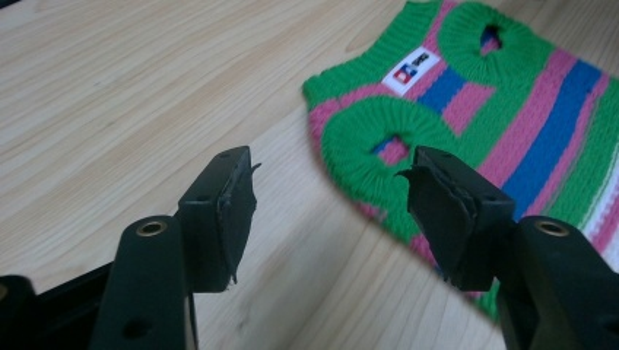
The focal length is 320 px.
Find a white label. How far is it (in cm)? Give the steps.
Location: (403, 76)
Opposite edges: (401, 61), (418, 78)
Size in pixels = √((418 − 401)² + (78 − 61)²) = 24 px
Real size ≈ 1.4 cm
Distance = focal length × real size ÷ size in pixels = 320 × 1.4 ÷ 24 = 18.7 cm
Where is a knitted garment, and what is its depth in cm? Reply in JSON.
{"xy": [463, 86], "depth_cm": 17.4}
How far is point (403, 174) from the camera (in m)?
0.141
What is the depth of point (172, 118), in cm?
16.3
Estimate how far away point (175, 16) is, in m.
0.200
